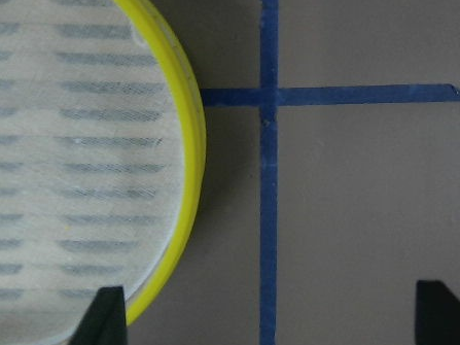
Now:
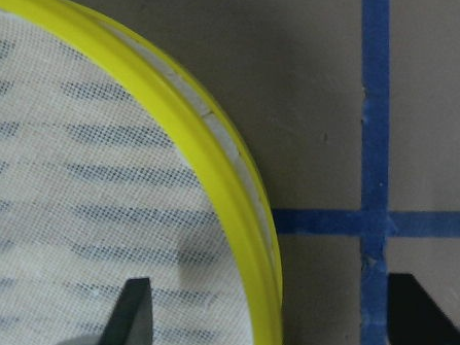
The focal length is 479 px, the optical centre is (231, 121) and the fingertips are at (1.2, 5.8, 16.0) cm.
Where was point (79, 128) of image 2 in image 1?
[63, 26]
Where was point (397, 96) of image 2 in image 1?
[284, 8]
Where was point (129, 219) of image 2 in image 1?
[100, 90]
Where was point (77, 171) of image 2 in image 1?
[63, 57]
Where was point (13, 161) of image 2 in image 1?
[16, 50]
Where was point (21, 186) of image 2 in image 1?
[22, 69]
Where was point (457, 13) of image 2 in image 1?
out of view
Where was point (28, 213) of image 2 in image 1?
[28, 88]
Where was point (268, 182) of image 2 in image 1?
[196, 69]
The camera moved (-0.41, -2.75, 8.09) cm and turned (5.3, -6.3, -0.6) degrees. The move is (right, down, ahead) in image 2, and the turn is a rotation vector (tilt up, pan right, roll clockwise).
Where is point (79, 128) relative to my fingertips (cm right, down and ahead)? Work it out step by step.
Same point in image 1: (63, 26)
Lens distortion: small
Corrected for the turn = (63, 26) rotated by (-5.3, 6.3, 0.6) degrees = (123, 72)
Parallax in y = 72 - 128 = -56 px
Pixels from centre = 72 - 121 = -49 px
Depth = (focal length · move down - pixels from centre · move ahead) / parallax = (479 · (-2.75) - (-49) · 8.09) / (-56) = (-1317.25 - (-396.41)) / (-56) = -920.84 / (-56) = 16.4 cm
Right of the camera = (x - centre x) · depth / focal length = (79 - 231) · 16.4 / 479 = -5.2 cm
Down from the camera = (y - centre y) · depth / focal length = (128 - 121) · 16.4 / 479 = 0.2 cm
Offset = (right, down, depth) - fingertips = (-5.2, 0.2, 16.4) - (1.2, 5.8, 16.0) = (-6.4, -5.6, 0.4) cm
Would the fingertips close on that exact spot? no
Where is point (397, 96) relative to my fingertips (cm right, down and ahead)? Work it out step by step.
Same point in image 1: (284, 8)
Lens distortion: small
Corrected for the turn = (284, 8) rotated by (-5.3, 6.3, 0.6) degrees = (338, 53)
Parallax in x = 338 - 397 = -59 px
Pixels from centre = 338 - 231 = 107 px
Depth = (focal length · move right - pixels from centre · move ahead) / parallax = (479 · (-0.41) - 107 · 8.09) / (-59) = (-196.39 - 865.63) / (-59) = -1062.02 / (-59) = 18.0 cm
Right of the camera = (x - centre x) · depth / focal length = (397 - 231) · 18.0 / 479 = 6.2 cm
Down from the camera = (y - centre y) · depth / focal length = (96 - 121) · 18.0 / 479 = -0.9 cm
Offset = (right, down, depth) - fingertips = (6.2, -0.9, 18.0) - (1.2, 5.8, 16.0) = (5.0, -6.7, 2.0) cm
Would the fingertips close on that exact spot? no
